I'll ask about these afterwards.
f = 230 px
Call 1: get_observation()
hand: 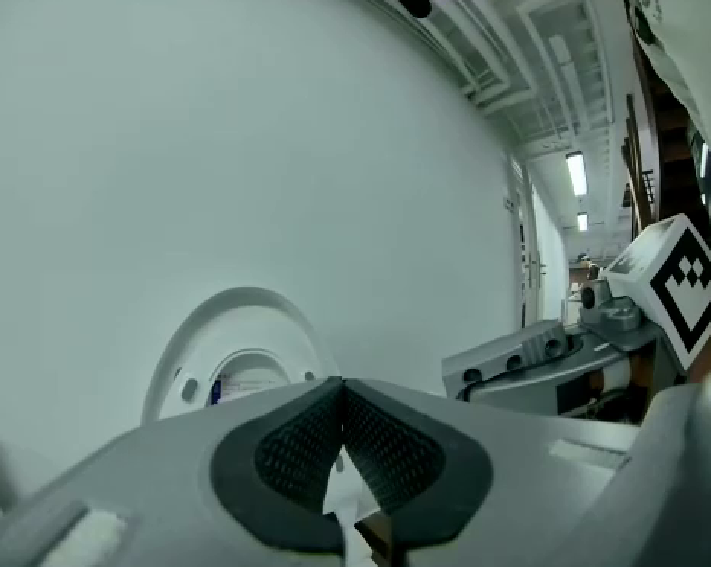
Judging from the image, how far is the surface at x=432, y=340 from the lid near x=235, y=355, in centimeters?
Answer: That's roughly 77.0 cm.
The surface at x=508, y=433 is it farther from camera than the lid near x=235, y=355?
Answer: No.
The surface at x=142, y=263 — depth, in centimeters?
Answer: Close to 34.6 cm.
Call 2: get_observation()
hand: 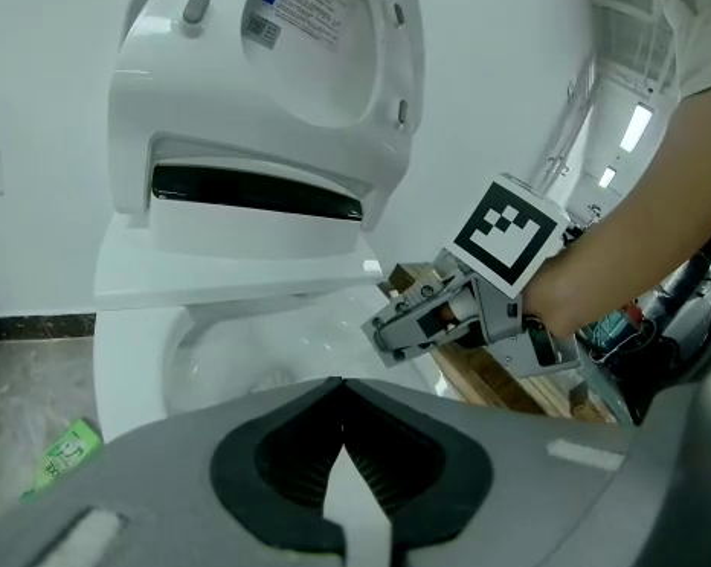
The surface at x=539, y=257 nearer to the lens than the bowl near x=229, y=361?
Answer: Yes.
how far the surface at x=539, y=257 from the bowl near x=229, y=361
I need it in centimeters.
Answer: Around 39.2 cm, point to point.
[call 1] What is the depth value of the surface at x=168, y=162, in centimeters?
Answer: Estimated at 36.3 cm.
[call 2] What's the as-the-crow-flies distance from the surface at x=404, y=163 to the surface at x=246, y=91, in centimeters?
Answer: Approximately 25.9 cm.
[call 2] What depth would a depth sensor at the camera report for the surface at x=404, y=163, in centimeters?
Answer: Approximately 34.3 cm.
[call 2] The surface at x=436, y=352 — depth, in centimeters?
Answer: Approximately 84.8 cm.
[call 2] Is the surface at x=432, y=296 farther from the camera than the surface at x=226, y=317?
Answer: No.
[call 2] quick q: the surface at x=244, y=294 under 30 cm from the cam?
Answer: Yes.
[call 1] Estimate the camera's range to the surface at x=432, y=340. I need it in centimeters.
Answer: I'd say 92.3 cm.
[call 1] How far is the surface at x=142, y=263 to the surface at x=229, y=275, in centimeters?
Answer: Roughly 18.2 cm in a straight line.
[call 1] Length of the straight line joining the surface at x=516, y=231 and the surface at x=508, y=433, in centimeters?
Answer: I get 219.7 cm.
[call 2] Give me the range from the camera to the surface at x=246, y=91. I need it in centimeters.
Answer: 16.2 cm or so.
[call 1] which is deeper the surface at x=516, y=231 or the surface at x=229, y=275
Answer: The surface at x=516, y=231 is further away.
